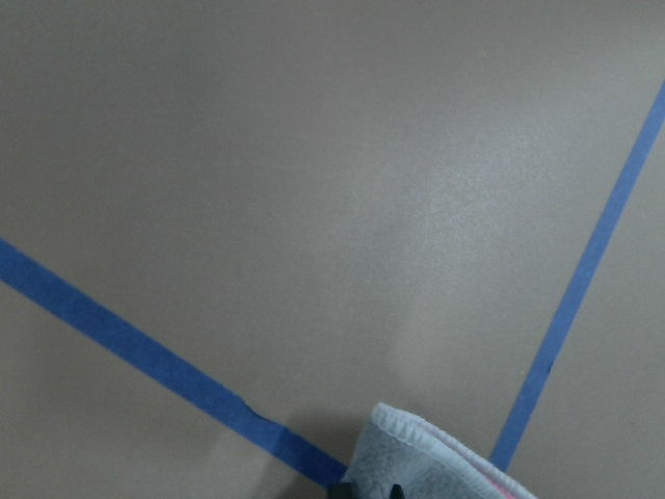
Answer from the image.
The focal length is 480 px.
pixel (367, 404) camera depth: 7.2 inches
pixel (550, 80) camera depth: 8.9 inches
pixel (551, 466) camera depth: 8.1 inches
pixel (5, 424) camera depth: 5.7 inches
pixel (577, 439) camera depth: 8.3 inches
